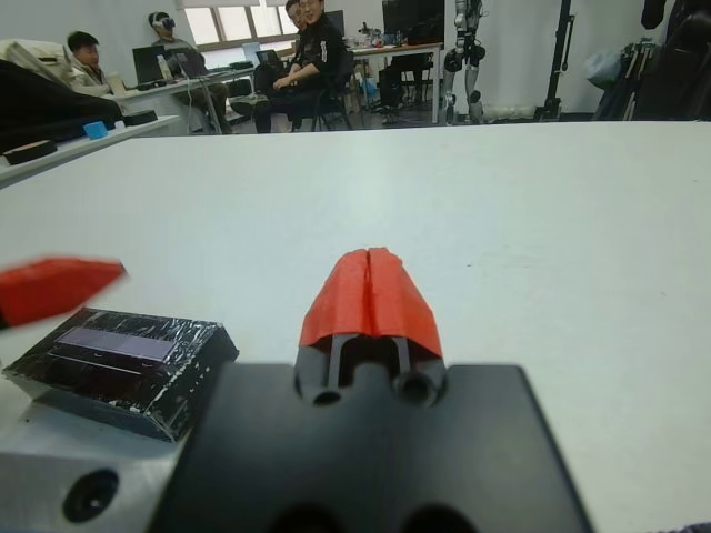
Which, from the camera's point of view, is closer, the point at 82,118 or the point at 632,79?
the point at 82,118

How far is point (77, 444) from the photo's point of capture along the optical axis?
6.25 inches

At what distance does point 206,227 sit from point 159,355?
228 mm

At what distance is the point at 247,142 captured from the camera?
71.6 centimetres

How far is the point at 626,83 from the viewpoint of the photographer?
1.647 meters

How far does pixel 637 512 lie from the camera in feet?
0.369

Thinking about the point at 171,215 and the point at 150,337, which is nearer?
the point at 150,337

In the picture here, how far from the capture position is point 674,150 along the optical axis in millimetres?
411

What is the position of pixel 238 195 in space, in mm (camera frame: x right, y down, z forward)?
(-168, -121, 436)

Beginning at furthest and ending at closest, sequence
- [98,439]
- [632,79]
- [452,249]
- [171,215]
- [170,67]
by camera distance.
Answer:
[170,67], [632,79], [171,215], [452,249], [98,439]

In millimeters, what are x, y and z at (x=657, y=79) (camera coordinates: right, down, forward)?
(1178, -844, 1302)

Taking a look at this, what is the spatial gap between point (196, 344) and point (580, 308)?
0.220 metres

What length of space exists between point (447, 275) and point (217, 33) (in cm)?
475.6

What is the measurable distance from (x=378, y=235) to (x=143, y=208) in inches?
13.20

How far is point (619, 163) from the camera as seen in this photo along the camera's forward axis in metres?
0.391

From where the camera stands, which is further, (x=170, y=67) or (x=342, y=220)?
(x=170, y=67)

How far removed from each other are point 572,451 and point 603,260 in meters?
0.161

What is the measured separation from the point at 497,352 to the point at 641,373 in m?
0.066

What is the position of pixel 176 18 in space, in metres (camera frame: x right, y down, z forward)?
(-1.834, -2.598, 3.131)

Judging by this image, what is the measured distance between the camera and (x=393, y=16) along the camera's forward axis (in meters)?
2.755

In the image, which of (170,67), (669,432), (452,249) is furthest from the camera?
(170,67)

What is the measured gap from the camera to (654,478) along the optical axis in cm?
12.1

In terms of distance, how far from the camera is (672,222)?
0.882ft
